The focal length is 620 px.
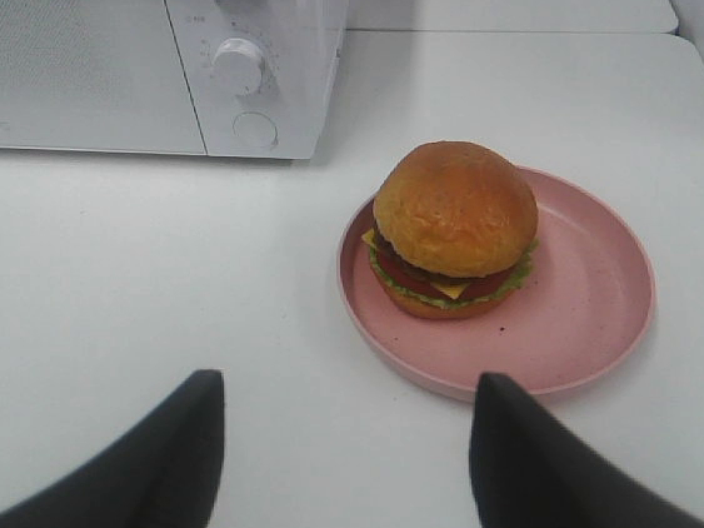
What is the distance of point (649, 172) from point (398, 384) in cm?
27.5

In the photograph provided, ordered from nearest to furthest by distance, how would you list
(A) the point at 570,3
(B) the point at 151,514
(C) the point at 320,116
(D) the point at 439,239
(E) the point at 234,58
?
(B) the point at 151,514 → (D) the point at 439,239 → (E) the point at 234,58 → (C) the point at 320,116 → (A) the point at 570,3

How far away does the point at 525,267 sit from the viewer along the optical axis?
1.330 feet

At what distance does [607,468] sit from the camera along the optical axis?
0.085 metres

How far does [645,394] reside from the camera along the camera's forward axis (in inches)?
14.68

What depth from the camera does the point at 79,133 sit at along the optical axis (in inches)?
19.90

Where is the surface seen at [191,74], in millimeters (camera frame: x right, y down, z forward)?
(-117, -139, 458)

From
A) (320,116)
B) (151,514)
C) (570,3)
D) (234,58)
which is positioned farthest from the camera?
(570,3)

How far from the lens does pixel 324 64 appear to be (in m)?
0.522

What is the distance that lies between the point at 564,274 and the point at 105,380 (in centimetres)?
30.9

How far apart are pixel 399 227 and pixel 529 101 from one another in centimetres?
26.4

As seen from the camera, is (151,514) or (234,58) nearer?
(151,514)

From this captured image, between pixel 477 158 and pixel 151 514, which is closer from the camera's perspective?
pixel 151 514

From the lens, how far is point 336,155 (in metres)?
0.534

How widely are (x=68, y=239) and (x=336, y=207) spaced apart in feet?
0.684

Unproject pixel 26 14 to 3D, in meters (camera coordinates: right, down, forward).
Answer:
(-0.220, -0.169, 0.424)

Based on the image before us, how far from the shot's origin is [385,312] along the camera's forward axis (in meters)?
0.417

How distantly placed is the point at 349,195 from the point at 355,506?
9.61 inches

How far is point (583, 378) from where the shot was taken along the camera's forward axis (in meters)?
0.353

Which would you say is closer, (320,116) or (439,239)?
(439,239)

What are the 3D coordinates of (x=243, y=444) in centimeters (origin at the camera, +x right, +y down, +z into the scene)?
(-6.4, 10.6, 37.0)

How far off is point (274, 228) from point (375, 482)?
0.211 m

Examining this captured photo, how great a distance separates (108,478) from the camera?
84 mm
